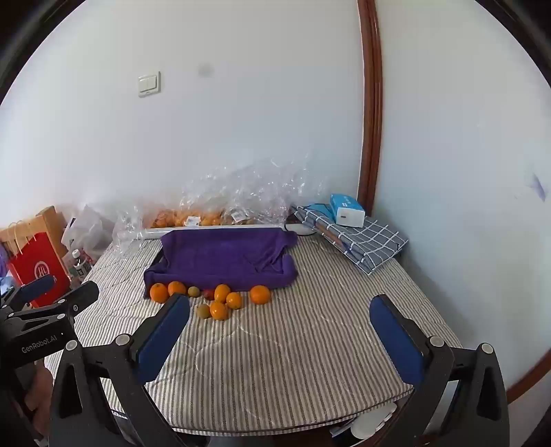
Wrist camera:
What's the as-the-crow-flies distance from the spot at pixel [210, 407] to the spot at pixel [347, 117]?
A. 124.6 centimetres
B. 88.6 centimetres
B.
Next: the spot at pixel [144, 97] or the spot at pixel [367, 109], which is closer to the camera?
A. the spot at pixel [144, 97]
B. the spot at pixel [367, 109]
A.
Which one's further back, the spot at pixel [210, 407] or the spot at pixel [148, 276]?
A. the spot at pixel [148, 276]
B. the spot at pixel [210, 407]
A.
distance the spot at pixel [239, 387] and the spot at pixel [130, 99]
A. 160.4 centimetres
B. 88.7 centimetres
B.
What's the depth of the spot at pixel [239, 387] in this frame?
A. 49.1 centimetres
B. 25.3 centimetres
B.
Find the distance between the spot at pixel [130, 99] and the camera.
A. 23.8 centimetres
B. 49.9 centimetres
B.
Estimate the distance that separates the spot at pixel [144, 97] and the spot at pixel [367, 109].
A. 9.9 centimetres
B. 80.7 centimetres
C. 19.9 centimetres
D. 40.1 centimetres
B.
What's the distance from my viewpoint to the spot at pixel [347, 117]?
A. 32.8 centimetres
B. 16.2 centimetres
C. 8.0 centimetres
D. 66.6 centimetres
D.
